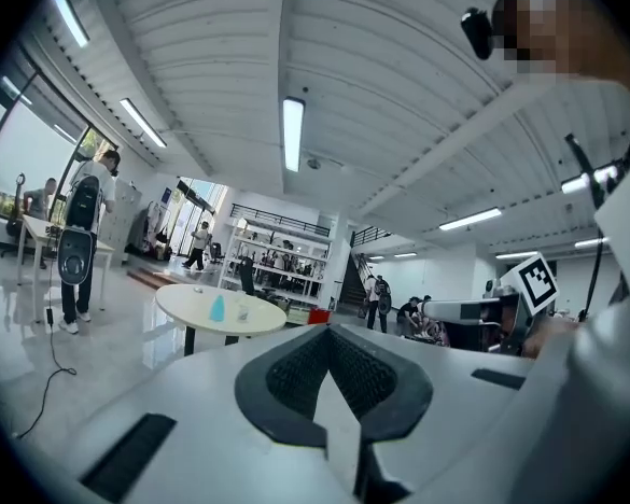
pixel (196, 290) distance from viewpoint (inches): 47.5
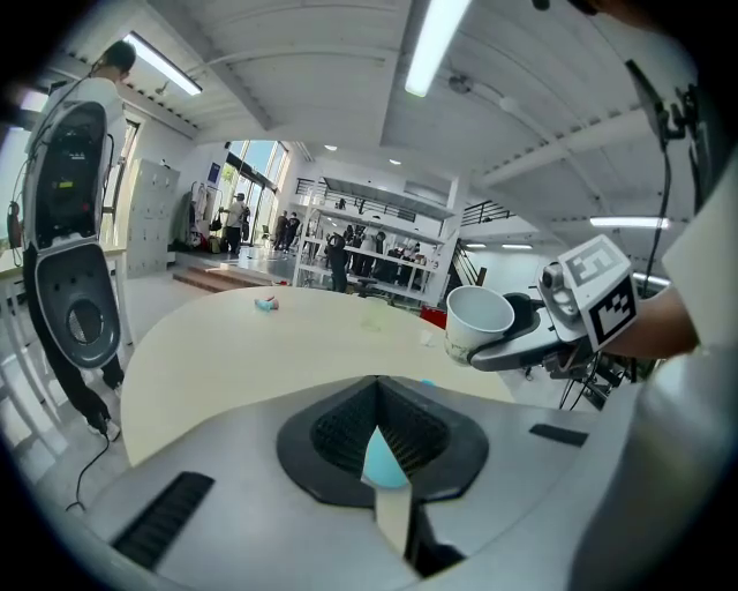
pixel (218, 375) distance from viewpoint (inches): 8.9
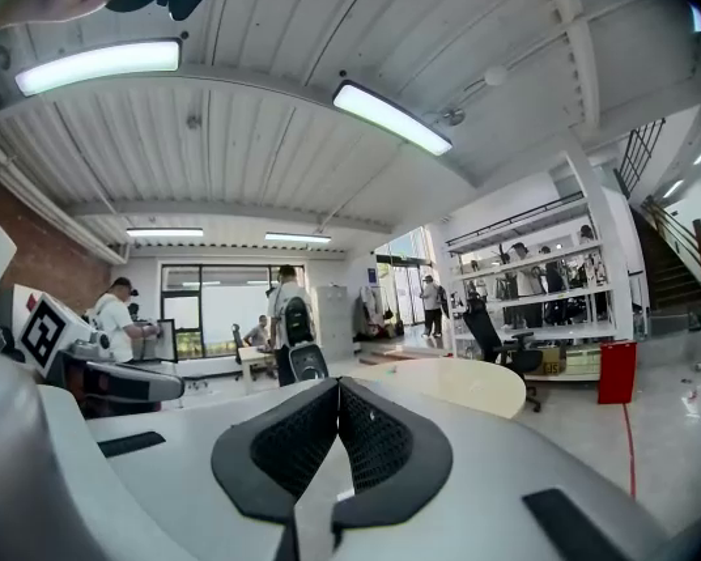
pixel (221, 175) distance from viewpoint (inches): 76.7
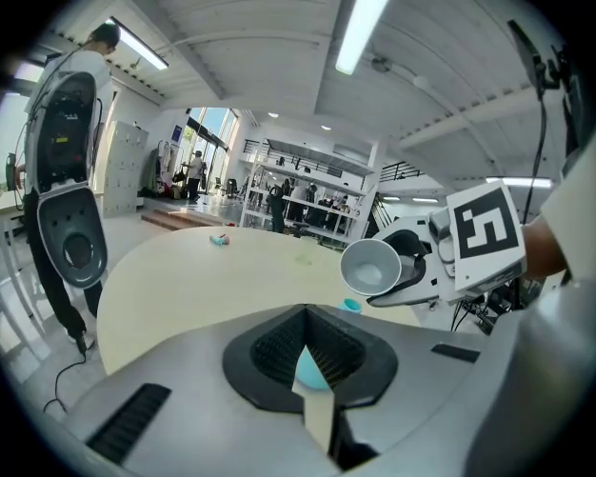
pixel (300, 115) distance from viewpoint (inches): 88.4
